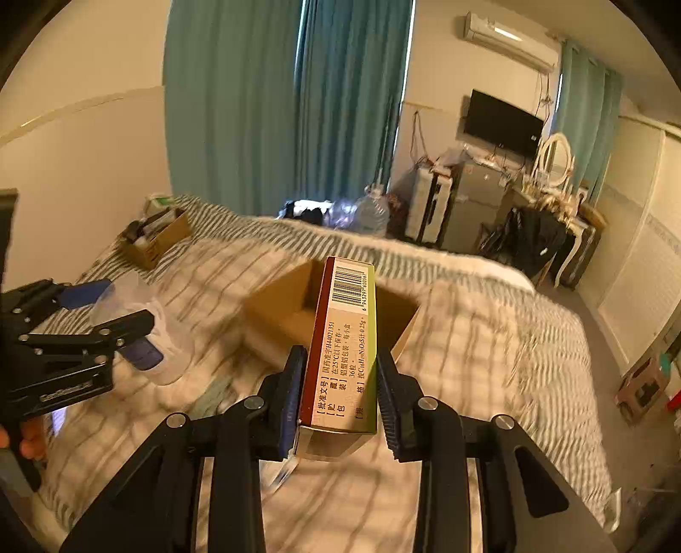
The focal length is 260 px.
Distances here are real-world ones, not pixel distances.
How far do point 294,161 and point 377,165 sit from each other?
0.792 meters

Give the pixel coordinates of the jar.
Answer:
(176, 355)

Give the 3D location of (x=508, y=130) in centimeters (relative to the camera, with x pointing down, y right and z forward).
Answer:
(-133.3, 145.3, 161.9)

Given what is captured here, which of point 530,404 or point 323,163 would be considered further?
point 323,163

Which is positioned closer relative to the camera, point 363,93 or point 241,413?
point 241,413

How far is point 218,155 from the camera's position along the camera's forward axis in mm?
1199

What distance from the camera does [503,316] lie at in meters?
0.507

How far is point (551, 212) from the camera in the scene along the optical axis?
1.101m

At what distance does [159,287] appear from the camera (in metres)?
0.478

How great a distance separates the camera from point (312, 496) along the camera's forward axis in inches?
8.54

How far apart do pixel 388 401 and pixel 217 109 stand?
1502 mm

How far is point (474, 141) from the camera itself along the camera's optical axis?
5.962ft

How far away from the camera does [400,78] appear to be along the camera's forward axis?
1.690 m

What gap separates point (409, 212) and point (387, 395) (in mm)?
2113

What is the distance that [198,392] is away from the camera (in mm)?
320

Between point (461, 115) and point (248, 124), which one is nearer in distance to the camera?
point (248, 124)

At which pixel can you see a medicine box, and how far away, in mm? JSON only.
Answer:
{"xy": [344, 340], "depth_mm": 108}

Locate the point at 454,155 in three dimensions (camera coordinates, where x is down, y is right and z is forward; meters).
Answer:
(-1.087, 0.964, 1.867)

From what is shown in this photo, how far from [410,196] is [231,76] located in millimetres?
1780
